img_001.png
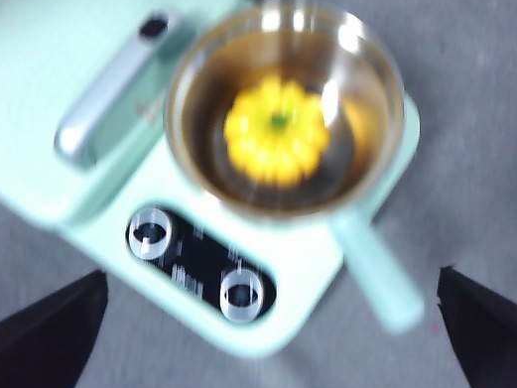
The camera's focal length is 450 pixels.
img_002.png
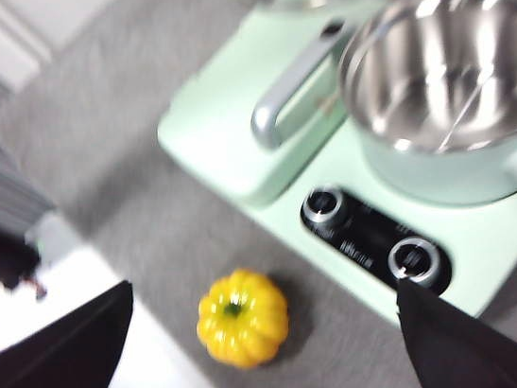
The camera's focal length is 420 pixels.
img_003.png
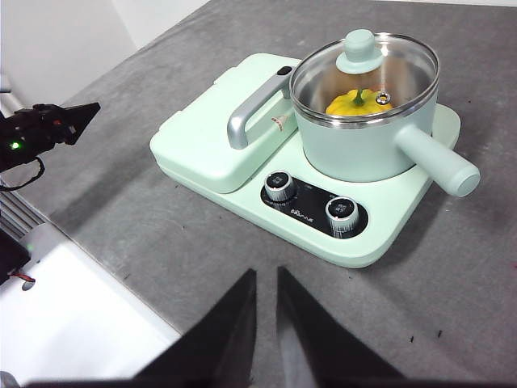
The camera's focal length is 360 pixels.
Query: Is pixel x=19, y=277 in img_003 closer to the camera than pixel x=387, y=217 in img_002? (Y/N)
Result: N
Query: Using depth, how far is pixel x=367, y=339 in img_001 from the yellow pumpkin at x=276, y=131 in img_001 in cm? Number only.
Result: 21.0
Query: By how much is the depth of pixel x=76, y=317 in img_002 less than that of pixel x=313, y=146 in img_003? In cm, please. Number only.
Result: 31.3
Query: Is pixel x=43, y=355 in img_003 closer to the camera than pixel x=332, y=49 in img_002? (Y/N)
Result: N
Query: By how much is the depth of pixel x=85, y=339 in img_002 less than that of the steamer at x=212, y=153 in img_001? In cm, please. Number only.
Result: 21.6
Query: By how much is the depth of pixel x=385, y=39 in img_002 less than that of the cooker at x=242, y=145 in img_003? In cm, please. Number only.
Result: 13.0
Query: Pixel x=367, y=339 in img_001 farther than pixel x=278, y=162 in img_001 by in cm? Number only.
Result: 9.4
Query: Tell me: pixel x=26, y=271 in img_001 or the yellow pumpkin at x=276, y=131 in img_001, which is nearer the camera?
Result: yellow pumpkin at x=276, y=131 in img_001
